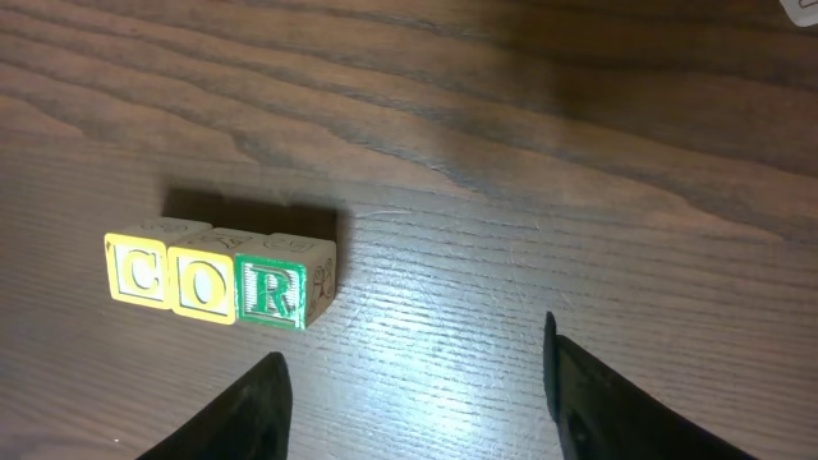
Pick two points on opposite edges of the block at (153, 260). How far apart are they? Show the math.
Actual size: about 3.9 cm
Opposite edges: (147, 305), (160, 218)
Size in the image = sqrt((160 - 147)^2 + (305 - 218)^2) = 88 px
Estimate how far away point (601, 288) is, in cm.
16.0
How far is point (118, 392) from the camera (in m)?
0.233
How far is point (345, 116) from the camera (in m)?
0.165
